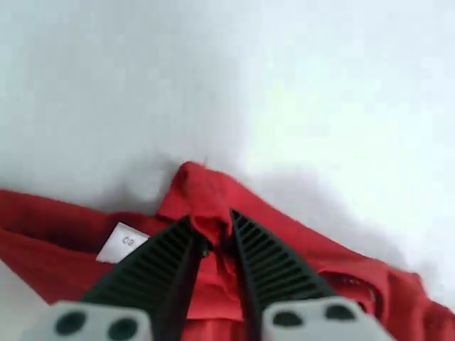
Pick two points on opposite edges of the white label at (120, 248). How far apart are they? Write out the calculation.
Actual size ~ 1.7 cm
Edge pixels: (112, 263), (134, 228)
Apparent size = sqrt((134 - 112)**2 + (263 - 228)**2) = 41 px
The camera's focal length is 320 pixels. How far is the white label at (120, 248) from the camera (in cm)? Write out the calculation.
Depth = focal length * actual size / apparent size = 320 * 1.7 / 41 = 13.3 cm
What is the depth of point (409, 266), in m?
0.168
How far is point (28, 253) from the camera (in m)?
0.132
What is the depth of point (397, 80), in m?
0.157
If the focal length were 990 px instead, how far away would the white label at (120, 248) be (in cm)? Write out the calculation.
Depth = focal length * actual size / apparent size = 990 * 1.7 / 41 = 41.0 cm
